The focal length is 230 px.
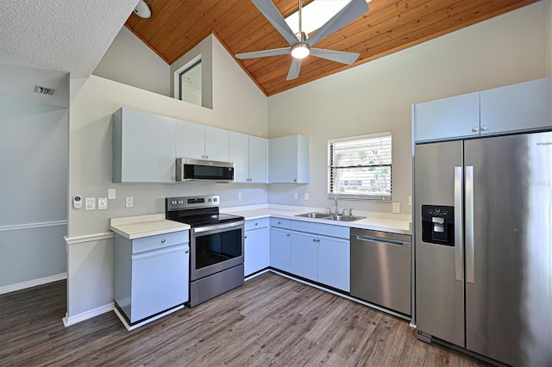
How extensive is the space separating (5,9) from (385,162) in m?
3.59

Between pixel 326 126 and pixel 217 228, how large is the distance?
227cm

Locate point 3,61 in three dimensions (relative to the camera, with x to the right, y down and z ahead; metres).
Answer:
(-2.26, -1.01, 1.94)

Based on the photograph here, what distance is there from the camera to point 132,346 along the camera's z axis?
79.4 inches

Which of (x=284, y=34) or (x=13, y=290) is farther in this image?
(x=13, y=290)

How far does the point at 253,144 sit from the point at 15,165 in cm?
313

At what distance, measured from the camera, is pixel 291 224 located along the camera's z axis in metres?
3.32

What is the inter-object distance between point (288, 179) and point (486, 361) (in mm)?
2870

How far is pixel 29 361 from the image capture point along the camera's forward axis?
1.84 metres

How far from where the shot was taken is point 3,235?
2.96 meters

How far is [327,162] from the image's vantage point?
12.1ft

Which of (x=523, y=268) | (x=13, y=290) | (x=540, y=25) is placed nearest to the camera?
(x=523, y=268)

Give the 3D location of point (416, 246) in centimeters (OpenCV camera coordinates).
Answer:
(130, 59, 217)

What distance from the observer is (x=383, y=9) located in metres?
2.59

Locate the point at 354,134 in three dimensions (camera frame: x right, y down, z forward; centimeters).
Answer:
(115, -71, 340)

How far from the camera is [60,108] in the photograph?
3.34 meters

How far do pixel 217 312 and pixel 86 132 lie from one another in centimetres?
237

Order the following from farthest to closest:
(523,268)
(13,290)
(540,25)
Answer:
(13,290) > (540,25) > (523,268)

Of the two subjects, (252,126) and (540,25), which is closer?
(540,25)

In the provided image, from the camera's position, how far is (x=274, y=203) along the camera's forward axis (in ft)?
14.5

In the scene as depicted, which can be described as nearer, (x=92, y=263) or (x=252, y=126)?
(x=92, y=263)

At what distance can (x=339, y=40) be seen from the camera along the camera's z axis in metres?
3.07

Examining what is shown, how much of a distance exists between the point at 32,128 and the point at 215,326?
3.51 metres
